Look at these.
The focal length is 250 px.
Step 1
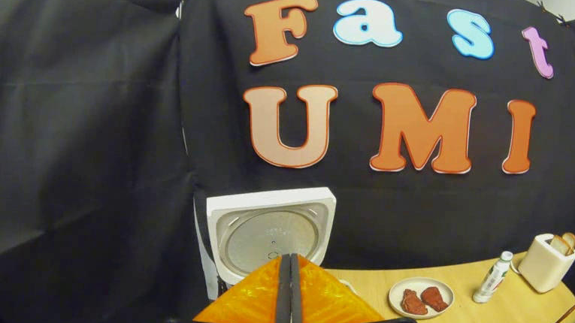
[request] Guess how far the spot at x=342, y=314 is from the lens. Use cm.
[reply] 8.2 cm
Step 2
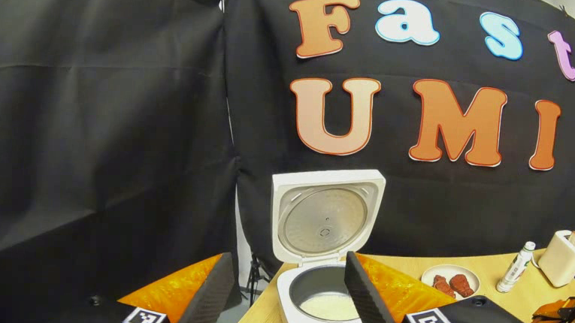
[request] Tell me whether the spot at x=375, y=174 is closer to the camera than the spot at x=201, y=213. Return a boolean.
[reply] True
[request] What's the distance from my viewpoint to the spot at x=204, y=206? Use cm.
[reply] 82.3 cm
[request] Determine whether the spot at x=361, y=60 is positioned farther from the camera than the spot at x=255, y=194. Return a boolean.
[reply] False
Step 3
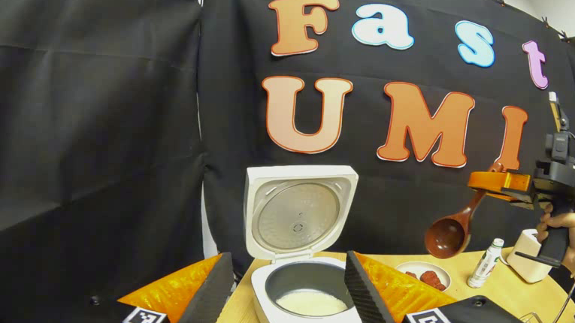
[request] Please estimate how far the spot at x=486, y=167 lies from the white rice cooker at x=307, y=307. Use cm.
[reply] 82.5 cm
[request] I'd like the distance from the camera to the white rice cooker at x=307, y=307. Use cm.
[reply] 46.2 cm
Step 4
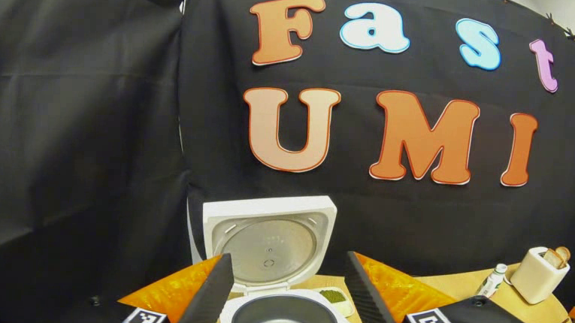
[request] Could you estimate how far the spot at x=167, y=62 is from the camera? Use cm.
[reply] 74.1 cm
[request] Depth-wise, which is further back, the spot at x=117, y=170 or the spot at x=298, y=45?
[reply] The spot at x=298, y=45
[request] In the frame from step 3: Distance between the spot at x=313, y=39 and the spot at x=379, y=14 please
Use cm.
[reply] 28.6 cm
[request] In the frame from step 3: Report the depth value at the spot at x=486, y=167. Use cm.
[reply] 68.1 cm
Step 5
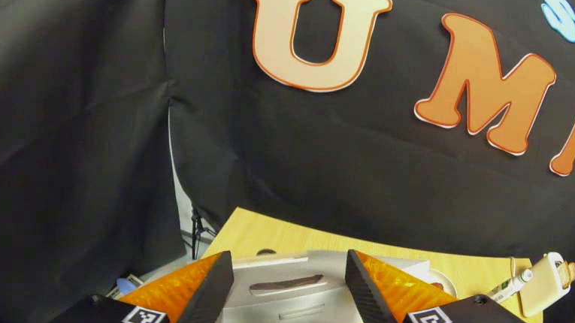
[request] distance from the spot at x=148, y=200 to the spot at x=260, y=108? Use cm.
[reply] 54.2 cm
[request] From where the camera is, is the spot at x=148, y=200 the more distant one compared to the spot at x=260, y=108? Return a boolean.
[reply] True
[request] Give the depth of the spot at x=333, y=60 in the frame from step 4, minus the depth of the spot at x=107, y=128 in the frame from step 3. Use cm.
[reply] 19.1 cm
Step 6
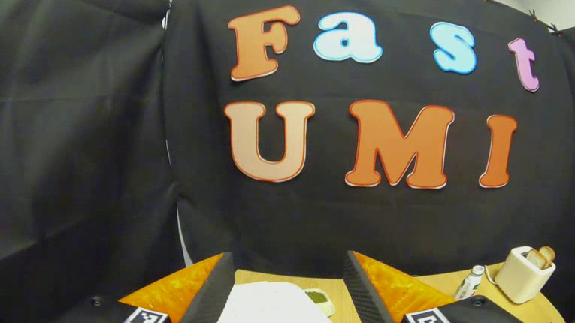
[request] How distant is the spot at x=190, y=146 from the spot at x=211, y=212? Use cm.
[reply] 31.8 cm
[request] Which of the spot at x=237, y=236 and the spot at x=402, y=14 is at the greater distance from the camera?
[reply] The spot at x=237, y=236
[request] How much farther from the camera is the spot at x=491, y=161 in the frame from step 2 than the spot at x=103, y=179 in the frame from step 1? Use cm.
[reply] 8.2 cm
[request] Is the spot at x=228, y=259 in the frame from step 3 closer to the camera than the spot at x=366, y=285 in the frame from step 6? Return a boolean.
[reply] False
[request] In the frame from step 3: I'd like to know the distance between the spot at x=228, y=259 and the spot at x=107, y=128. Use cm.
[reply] 57.5 cm
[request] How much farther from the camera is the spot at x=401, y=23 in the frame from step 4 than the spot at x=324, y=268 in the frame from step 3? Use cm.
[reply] 11.1 cm
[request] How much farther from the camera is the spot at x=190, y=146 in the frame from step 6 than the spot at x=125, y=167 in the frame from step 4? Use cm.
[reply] 26.7 cm
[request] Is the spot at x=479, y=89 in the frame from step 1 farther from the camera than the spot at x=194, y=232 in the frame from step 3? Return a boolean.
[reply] False
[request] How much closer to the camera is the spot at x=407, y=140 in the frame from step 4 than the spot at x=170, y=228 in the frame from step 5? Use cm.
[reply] 26.4 cm
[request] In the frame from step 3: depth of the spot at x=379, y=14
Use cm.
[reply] 68.7 cm
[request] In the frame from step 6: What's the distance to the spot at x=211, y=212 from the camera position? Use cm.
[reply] 93.7 cm
